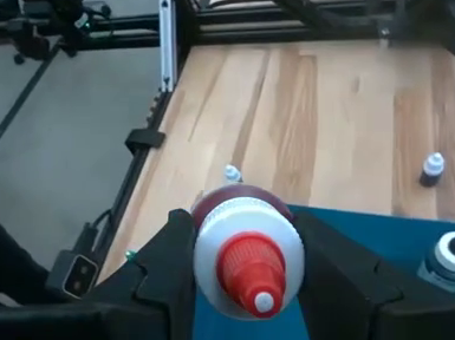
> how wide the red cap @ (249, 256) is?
The red cap @ (249, 256): about 1.4 centimeters.
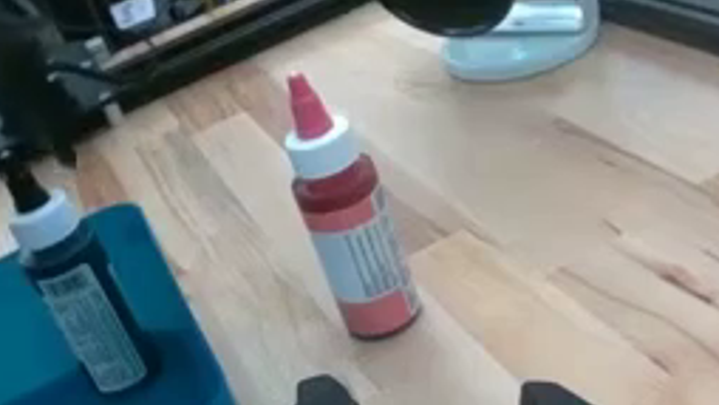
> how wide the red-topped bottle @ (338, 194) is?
The red-topped bottle @ (338, 194): about 3.3 centimeters.
